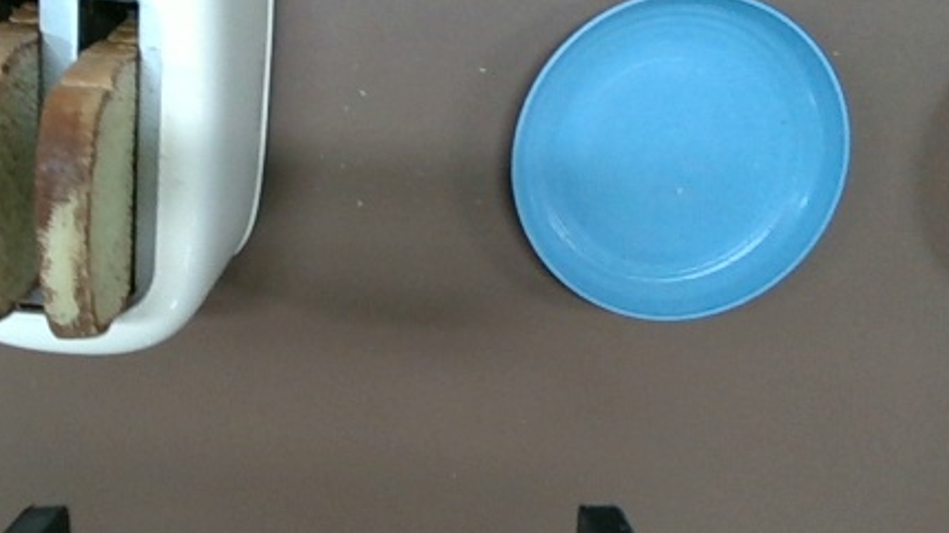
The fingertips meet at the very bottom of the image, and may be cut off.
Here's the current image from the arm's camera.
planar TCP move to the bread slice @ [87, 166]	0.091 meters left and 0.062 meters up
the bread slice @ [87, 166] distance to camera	0.293 meters
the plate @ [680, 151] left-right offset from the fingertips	0.192 meters right
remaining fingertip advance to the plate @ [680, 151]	0.364 meters
